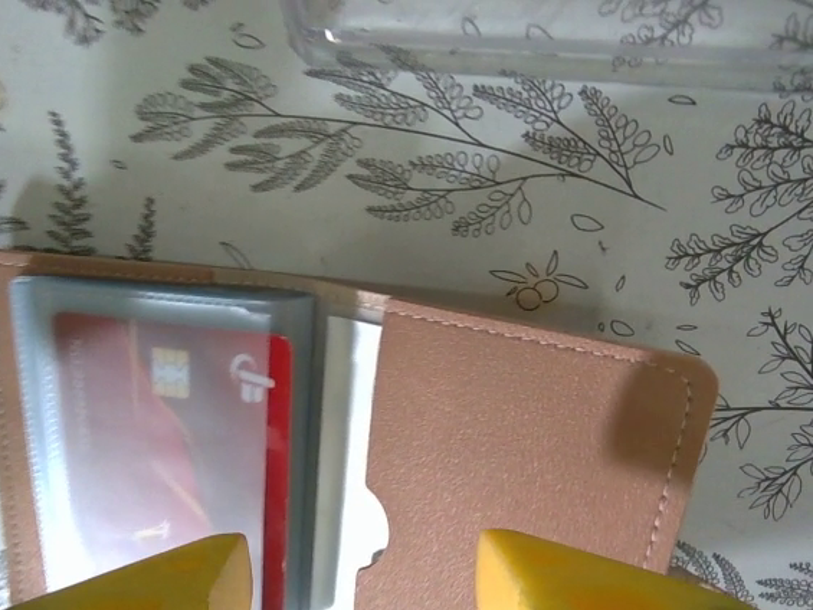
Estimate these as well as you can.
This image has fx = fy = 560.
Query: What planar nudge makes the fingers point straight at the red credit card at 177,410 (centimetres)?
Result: left by 4.0 cm, then up by 0.8 cm
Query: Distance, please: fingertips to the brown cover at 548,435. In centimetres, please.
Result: 4.1 cm
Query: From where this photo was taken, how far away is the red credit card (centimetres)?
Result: 12.1 cm
